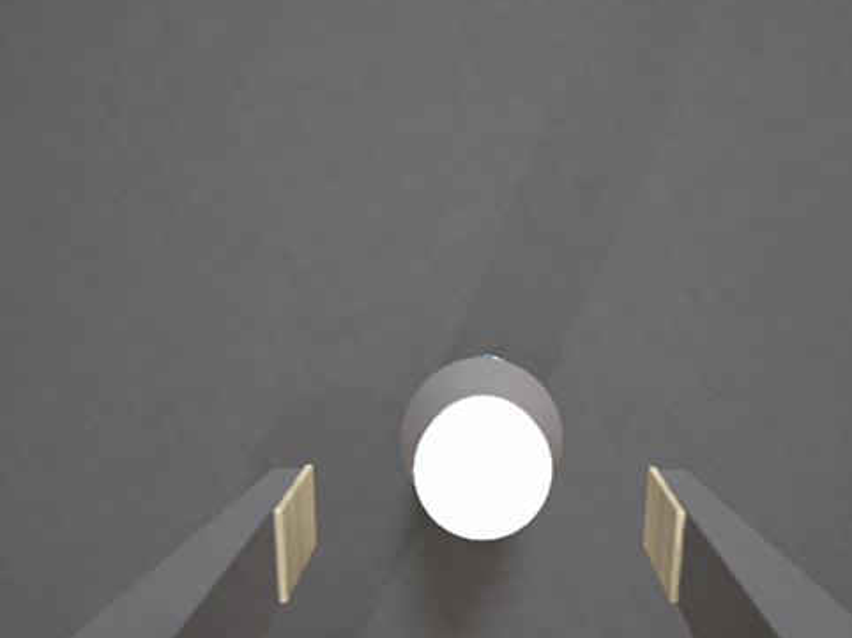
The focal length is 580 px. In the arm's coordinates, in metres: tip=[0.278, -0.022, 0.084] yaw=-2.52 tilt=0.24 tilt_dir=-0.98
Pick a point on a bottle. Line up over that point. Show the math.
Bottle: pixel (481, 446)
Going straight down, the gripper lands at: (480, 488)
Offset right in the image ≈ 0.000 m
Offset up in the image ≈ 0.009 m
Image right, in the arm's axes = (cos(yaw), sin(yaw)) = (cos(-2.52), sin(-2.52)) = (-0.813, -0.582)
Image up, in the arm's axes = (-sin(yaw), cos(yaw)) = (0.582, -0.813)
Move = offset right × image right + offset up × image up = 0.000 × (-0.813, -0.582) + 0.009 × (0.582, -0.813) = (0.005, -0.007) m
Target = tip + move = (0.278, -0.022) + (0.005, -0.007) = (0.283, -0.029) m
Length of the move = √(0.005² + (-0.007)²) = 0.009 m
Lined up already (within 0.02 m)? 0.009 < 0.02, so yes
